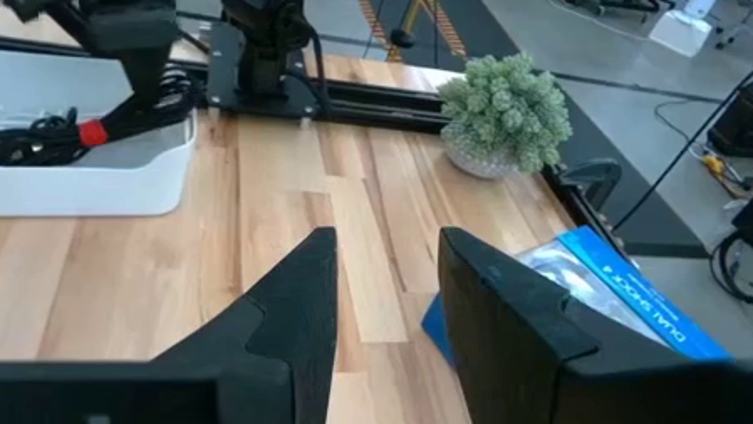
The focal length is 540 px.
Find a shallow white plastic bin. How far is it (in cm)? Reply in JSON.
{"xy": [2, 86], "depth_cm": 48.2}
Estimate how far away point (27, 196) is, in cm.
42.8
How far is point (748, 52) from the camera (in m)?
4.590
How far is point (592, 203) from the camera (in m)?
0.693
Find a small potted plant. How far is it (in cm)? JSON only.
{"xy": [505, 133], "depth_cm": 58.2}
